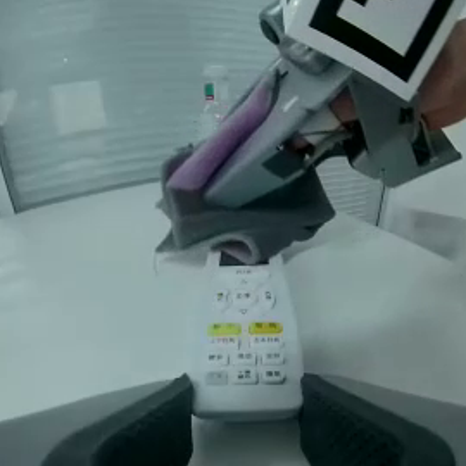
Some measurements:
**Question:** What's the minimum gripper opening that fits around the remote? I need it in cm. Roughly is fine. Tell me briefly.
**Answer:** Looks like 4 centimeters.

